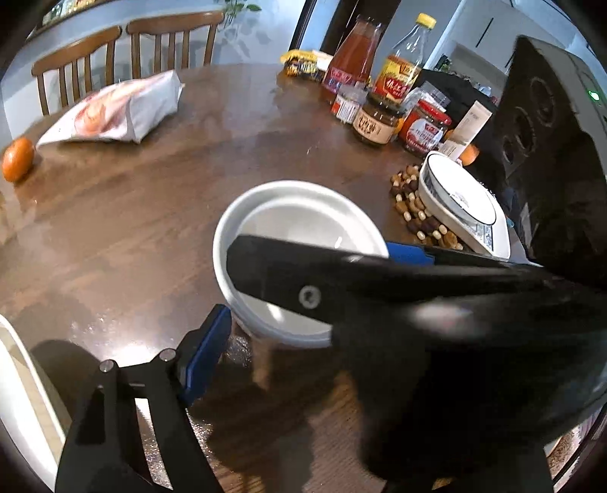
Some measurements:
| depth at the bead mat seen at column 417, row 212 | 22 cm |
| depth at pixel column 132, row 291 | 12 cm |
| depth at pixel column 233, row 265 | 7 cm |
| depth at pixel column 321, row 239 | 13 cm |
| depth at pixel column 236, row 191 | 19 cm |
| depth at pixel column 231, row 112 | 26 cm |
